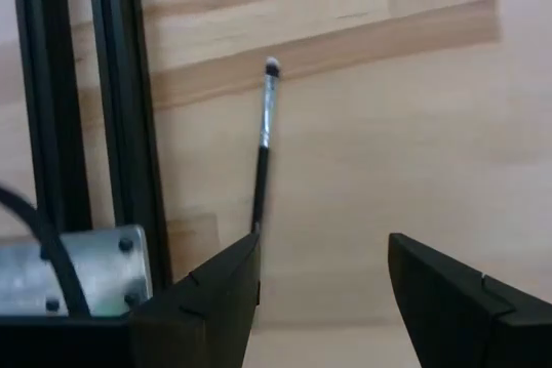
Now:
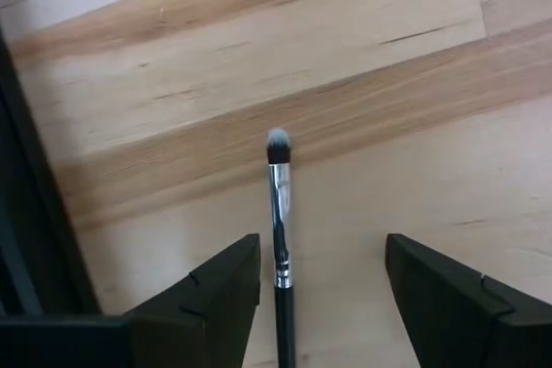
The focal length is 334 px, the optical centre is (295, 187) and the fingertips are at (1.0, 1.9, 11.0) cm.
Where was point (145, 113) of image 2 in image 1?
[205, 47]
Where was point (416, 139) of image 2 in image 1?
[347, 71]
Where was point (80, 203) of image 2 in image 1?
[159, 95]
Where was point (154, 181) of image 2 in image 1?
[204, 85]
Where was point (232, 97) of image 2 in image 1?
[252, 42]
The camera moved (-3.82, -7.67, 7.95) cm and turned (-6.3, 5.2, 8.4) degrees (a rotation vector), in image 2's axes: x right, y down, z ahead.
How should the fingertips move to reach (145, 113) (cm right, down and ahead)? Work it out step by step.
Same point in image 1: (205, 47)
Lens distortion: small
With the camera's turn undone = (205, 47) rotated by (6.3, -5.2, -8.4) degrees = (141, 15)
Shift in y = 15 - 113 = -98 px
Pixels from centre = 15 - 187 = -172 px
Depth = (focal length * move down - pixels from centre * move ahead) / shift = (334 * (-7.67) - (-172) * 7.95) / (-98) = (-2561.78 - (-1367.4)) / (-98) = -1194.38 / (-98) = 12.2 cm
Right of the camera = (x - centre x) * depth / focal length = (145 - 295) * 12.2 / 334 = -5.5 cm
Down from the camera = (y - centre y) * depth / focal length = (113 - 187) * 12.2 / 334 = -2.7 cm
From the fingertips = (right, down, depth) - fingertips = (-5.5, -2.7, 12.2) - (1.0, 1.9, 11.0) = (-6.5, -4.6, 1.2) cm
Would the fingertips close on that exact spot? no
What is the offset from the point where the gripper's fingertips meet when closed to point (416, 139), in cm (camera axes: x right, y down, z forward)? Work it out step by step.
Same point in image 1: (347, 71)
Lens distortion: small
With the camera's turn undone = (347, 71) rotated by (6.3, -5.2, -8.4) degrees = (297, 25)
Shift in x = 297 - 416 = -119 px
Pixels from centre = 297 - 295 = 2 px
Depth = (focal length * move right - pixels from centre * move ahead) / shift = (334 * (-3.82) - 2 * 7.95) / (-119) = (-1275.88 - 15.9) / (-119) = -1291.78 / (-119) = 10.9 cm
Right of the camera = (x - centre x) * depth / focal length = (416 - 295) * 10.9 / 334 = 3.9 cm
Down from the camera = (y - centre y) * depth / focal length = (139 - 187) * 10.9 / 334 = -1.6 cm
From the fingertips = (right, down, depth) - fingertips = (3.9, -1.6, 10.9) - (1.0, 1.9, 11.0) = (2.9, -3.5, -0.1) cm
Would the fingertips close on that exact spot? no
